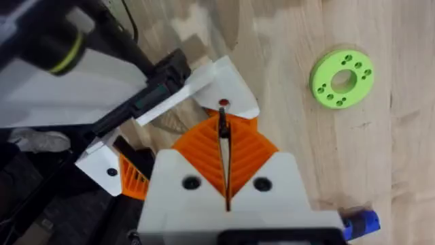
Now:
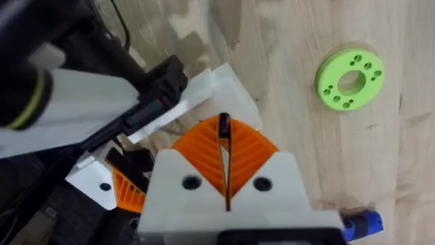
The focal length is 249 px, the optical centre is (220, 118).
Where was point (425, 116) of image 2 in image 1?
[415, 114]
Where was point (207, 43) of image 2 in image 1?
[207, 45]
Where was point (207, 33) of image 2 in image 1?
[207, 36]
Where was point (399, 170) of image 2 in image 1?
[394, 168]
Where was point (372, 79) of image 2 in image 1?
[363, 78]
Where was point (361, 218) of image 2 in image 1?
[359, 217]
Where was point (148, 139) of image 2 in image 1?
[150, 137]
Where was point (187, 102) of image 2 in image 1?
[190, 86]
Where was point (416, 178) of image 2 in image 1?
[410, 176]
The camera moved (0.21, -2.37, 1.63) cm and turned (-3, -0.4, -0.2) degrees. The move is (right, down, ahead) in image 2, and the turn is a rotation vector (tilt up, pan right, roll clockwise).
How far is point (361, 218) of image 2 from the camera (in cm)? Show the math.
Same point in image 1: (359, 217)
Lens distortion: small
Without the rotation = (359, 217) rotated by (3, 0.4, 0.2) degrees = (358, 203)
Parallax in y = 203 - 218 = -15 px
Pixels from centre = 203 - 118 = 85 px
Depth = (focal length * move down - pixels from centre * move ahead) / parallax = (249 * (-2.37) - 85 * 1.63) / (-15) = (-590.13 - 138.55) / (-15) = -728.68 / (-15) = 48.6 cm
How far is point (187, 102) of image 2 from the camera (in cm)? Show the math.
Same point in image 1: (190, 86)
Lens distortion: small
Without the rotation = (190, 86) rotated by (3, 0.4, 0.2) degrees = (192, 73)
Parallax in y = 73 - 102 = -29 px
Pixels from centre = 73 - 118 = -45 px
Depth = (focal length * move down - pixels from centre * move ahead) / parallax = (249 * (-2.37) - (-45) * 1.63) / (-29) = (-590.13 - (-73.35)) / (-29) = -516.78 / (-29) = 17.8 cm
